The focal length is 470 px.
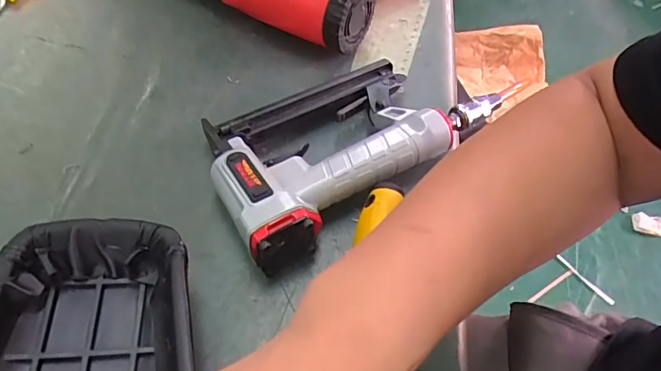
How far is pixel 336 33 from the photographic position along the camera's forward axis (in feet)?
1.360

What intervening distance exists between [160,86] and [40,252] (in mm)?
212

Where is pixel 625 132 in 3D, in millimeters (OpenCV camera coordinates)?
(157, -28, 250)

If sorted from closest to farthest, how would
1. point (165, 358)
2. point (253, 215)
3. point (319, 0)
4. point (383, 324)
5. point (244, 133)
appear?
point (383, 324) → point (165, 358) → point (253, 215) → point (244, 133) → point (319, 0)

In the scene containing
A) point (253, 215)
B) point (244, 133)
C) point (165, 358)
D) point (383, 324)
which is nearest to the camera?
point (383, 324)

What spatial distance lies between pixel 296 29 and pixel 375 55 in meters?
0.082

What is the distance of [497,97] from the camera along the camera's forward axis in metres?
0.400

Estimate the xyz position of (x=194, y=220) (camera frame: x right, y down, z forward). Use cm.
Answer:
(-10.3, 2.7, 35.6)

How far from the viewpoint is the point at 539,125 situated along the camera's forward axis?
0.265 metres

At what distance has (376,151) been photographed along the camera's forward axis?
350mm

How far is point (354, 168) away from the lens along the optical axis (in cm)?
34.1

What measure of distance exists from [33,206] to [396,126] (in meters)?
0.287

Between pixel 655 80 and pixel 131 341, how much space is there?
0.317 meters

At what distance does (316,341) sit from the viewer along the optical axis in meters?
0.188

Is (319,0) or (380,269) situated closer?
(380,269)

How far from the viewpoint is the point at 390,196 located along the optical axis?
0.337 m

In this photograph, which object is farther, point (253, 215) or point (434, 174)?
point (253, 215)

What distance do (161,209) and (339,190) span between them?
14.0 cm

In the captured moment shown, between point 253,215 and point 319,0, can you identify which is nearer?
point 253,215

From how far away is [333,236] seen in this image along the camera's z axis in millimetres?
353

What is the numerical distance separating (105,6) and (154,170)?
0.739ft

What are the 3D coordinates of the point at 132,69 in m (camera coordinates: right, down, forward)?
(-0.189, -0.111, 0.449)

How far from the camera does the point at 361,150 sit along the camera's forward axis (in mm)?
352
